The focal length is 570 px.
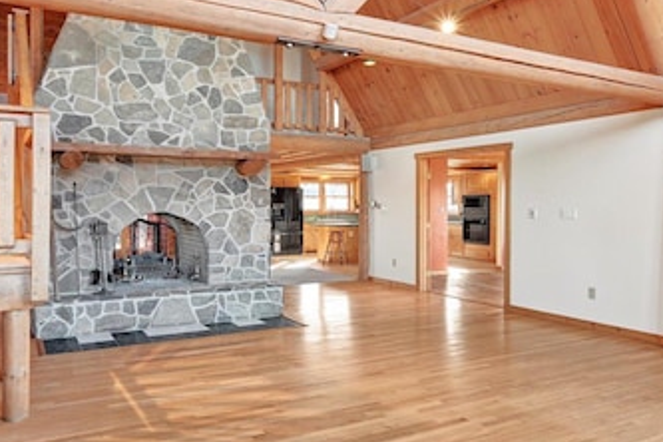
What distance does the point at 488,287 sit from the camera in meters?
8.46

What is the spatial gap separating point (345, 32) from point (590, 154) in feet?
12.2

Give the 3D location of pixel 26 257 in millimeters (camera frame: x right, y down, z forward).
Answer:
(-1783, 214, 3275)

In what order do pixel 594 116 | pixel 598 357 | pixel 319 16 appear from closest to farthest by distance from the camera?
1. pixel 319 16
2. pixel 598 357
3. pixel 594 116

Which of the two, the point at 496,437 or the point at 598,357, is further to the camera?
the point at 598,357

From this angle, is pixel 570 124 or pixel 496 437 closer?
pixel 496 437

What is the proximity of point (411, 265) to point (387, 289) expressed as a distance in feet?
1.62

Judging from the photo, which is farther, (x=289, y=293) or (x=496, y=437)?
(x=289, y=293)

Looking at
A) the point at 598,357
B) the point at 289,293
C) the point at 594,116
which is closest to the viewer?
the point at 598,357

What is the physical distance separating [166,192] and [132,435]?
3057 millimetres

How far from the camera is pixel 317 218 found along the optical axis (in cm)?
1269

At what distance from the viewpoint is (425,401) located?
146 inches

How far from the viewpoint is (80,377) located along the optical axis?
4071 millimetres

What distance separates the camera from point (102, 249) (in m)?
5.46

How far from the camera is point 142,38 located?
18.2 feet

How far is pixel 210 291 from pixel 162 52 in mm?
2466

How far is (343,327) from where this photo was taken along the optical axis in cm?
578

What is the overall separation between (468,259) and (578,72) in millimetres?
8057

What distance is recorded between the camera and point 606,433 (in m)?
3.26

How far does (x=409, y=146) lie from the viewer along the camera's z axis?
326 inches

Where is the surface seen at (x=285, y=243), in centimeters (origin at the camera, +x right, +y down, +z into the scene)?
(-104, 50, 1274)

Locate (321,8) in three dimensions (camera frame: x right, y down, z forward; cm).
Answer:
(-6, -119, 316)

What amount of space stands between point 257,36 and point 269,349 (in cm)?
279
